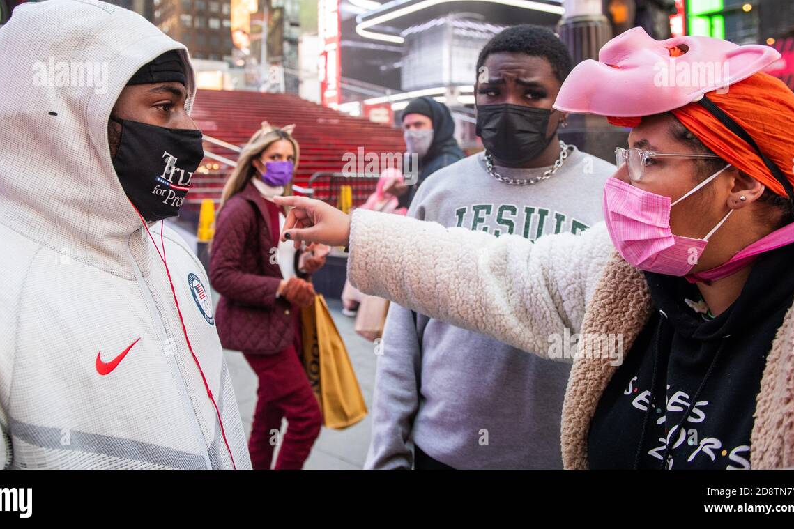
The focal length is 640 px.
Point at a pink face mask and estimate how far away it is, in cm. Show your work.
Location: (651, 228)
Edges: (604, 196), (698, 259)
Size in the image = √((698 - 604)² + (259 - 196)²) = 113 px
Physical size ≈ 11.1 cm
Depth = focal length × physical size / size in the image = 640 × 11.1 / 113 = 62.9 cm
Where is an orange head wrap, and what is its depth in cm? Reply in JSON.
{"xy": [760, 123], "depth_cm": 58.1}
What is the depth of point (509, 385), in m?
0.79
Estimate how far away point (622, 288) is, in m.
0.66
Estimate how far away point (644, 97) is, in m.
0.60
